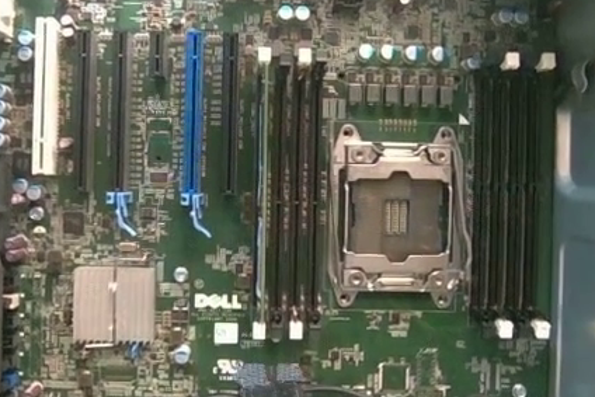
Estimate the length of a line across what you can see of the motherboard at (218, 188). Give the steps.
Actual span ~ 30.5 cm
Endpoints: (15, 185), (549, 194)
Span in the image = sqrt((549 - 15)**2 + (194 - 185)**2) = 534 px
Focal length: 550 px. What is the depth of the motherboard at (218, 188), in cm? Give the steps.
Depth = focal length * actual span / span in the image = 550 * 30.5 / 534 = 31.4 cm
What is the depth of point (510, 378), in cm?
31.9
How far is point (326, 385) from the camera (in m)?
0.317
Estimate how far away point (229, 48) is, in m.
0.308
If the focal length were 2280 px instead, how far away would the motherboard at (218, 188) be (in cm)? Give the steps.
Depth = focal length * actual span / span in the image = 2280 * 30.5 / 534 = 130.2 cm
